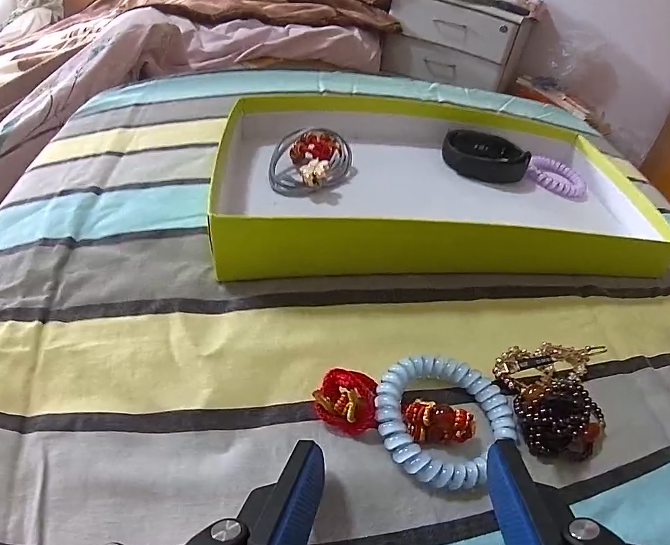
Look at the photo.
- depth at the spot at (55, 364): 141 mm
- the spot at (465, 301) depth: 186 mm
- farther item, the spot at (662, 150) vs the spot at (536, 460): the spot at (662, 150)
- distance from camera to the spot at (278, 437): 131 mm
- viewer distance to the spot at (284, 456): 127 mm
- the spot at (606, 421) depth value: 141 mm
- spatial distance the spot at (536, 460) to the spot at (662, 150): 1531 mm
